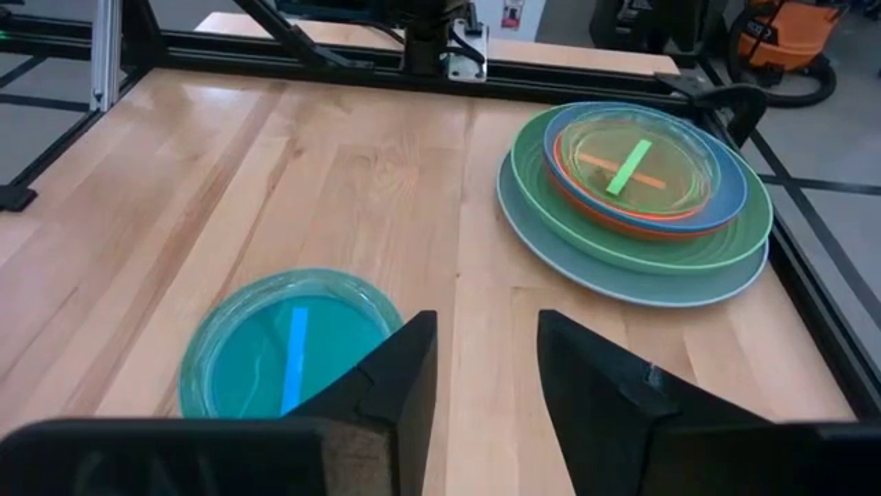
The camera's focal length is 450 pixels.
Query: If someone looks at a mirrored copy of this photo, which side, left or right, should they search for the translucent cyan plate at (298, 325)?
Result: Right
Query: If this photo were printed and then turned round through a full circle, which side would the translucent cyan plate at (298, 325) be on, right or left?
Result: Left
